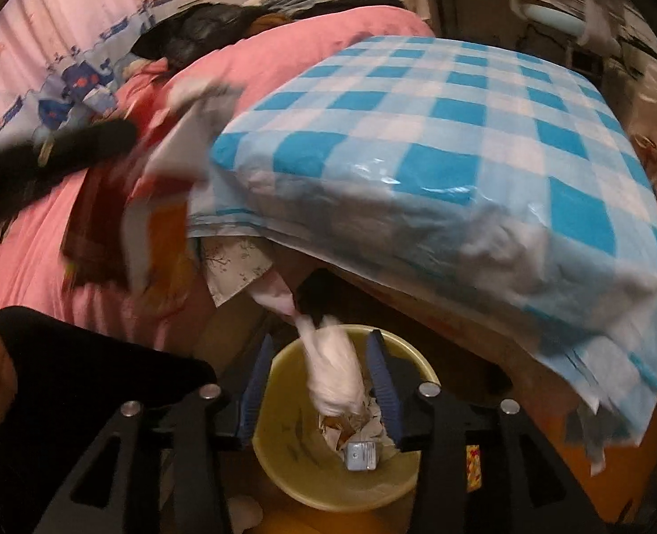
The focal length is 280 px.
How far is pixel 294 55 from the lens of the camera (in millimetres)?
391

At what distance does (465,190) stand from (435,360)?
16.43 inches

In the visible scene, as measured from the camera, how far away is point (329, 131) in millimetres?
229

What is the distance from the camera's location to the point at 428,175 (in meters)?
0.169

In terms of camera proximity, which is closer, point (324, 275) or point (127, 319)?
point (127, 319)

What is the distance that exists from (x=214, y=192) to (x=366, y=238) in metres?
0.196

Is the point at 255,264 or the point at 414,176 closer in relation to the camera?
the point at 414,176

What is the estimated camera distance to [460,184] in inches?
6.19

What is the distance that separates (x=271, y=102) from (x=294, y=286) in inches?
11.19

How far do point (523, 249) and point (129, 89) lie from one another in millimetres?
1465

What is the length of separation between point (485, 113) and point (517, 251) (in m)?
0.160

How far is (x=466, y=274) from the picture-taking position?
0.576 ft

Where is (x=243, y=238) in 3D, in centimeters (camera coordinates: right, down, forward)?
(-10.6, -3.6, 33.2)

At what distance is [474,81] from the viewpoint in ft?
0.836

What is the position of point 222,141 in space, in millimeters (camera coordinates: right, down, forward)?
(-118, -142, 271)

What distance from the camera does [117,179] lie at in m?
0.079

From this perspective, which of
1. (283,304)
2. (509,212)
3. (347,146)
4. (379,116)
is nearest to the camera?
(509,212)

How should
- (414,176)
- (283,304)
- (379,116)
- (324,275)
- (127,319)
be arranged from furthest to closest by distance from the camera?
(324,275)
(283,304)
(127,319)
(379,116)
(414,176)

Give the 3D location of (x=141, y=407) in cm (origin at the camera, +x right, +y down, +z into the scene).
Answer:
(-5.6, 4.2, 6.1)

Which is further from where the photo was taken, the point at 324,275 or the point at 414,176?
the point at 324,275

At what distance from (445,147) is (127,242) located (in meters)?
0.212

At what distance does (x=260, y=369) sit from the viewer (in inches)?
3.65

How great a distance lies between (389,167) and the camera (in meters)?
0.181
